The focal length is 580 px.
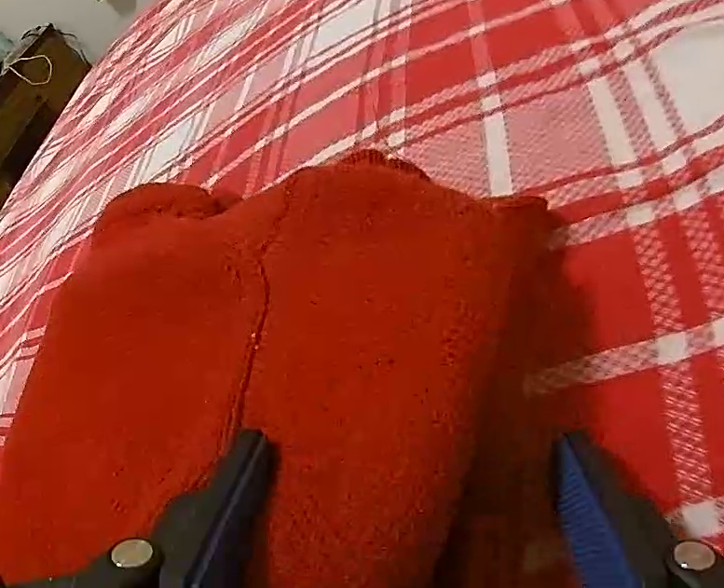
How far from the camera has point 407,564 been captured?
0.316 ft

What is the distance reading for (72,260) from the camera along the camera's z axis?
394 millimetres

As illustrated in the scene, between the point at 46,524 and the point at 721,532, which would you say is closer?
the point at 721,532

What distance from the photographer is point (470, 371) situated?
0.112 meters

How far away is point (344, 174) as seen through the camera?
0.145 metres

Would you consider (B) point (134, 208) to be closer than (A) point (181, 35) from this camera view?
Yes

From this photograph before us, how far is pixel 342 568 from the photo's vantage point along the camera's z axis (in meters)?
0.095

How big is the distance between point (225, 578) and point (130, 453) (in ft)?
0.225

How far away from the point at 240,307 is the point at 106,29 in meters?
2.430

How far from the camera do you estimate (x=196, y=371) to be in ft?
0.468

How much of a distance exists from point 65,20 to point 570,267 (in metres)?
2.551

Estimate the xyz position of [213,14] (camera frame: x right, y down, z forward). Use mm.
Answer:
(-176, -321, 592)

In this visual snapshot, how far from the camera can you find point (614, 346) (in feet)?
0.401

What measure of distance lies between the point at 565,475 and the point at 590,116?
0.113 m

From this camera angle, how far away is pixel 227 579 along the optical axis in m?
0.089

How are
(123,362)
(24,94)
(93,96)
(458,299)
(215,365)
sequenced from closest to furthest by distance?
(458,299) → (215,365) → (123,362) → (93,96) → (24,94)

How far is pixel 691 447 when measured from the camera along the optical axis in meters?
0.099

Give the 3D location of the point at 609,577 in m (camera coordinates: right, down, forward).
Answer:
(0.038, 0.045, 0.076)

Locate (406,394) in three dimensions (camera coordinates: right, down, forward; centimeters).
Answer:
(0.9, 2.0, 11.1)

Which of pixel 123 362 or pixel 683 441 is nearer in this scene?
pixel 683 441

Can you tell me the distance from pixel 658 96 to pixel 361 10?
216mm

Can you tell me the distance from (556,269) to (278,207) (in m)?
0.076

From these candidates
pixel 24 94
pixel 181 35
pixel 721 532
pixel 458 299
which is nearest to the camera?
pixel 721 532
